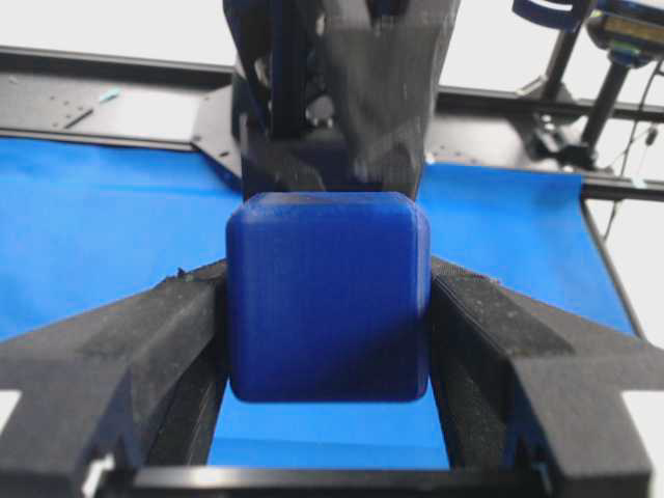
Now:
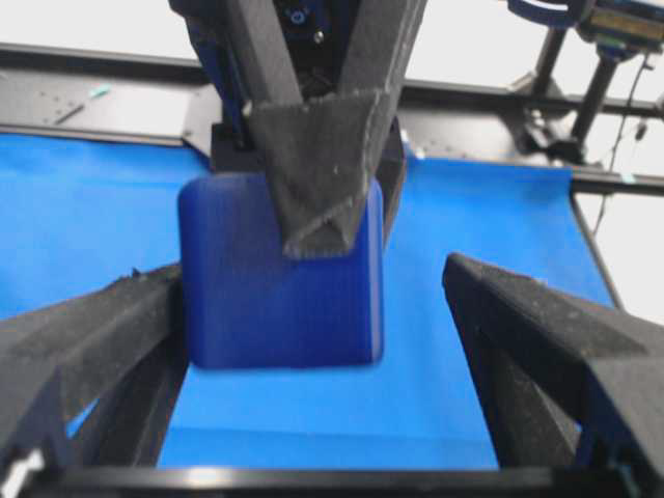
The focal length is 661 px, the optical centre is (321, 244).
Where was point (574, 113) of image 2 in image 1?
[584, 118]
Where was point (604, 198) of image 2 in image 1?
[614, 204]
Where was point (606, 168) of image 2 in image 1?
[617, 173]
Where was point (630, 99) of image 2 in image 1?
[641, 103]
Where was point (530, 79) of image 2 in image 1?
[540, 83]
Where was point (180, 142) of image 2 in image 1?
[189, 147]
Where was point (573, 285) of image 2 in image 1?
[584, 292]
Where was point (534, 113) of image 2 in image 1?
[545, 118]
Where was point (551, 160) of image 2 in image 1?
[561, 165]
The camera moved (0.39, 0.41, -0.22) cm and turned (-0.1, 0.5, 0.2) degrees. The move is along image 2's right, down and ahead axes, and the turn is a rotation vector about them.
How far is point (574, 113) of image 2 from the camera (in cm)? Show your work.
Same point in image 1: (584, 118)
Lens distortion: small
Corrected for the turn = (584, 118) rotated by (0.1, -0.5, -0.2) degrees = (577, 116)
Parallax in x = 577 - 574 = 3 px, too small to triangulate
Estimated depth ≈ 82.6 cm
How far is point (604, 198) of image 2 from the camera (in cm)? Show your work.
Same point in image 1: (614, 204)
Lens distortion: small
Corrected for the turn = (614, 204) rotated by (0.1, -0.5, -0.2) degrees = (607, 202)
Parallax in y = 202 - 198 = 4 px, too small to triangulate
Estimated depth ≈ 69.7 cm
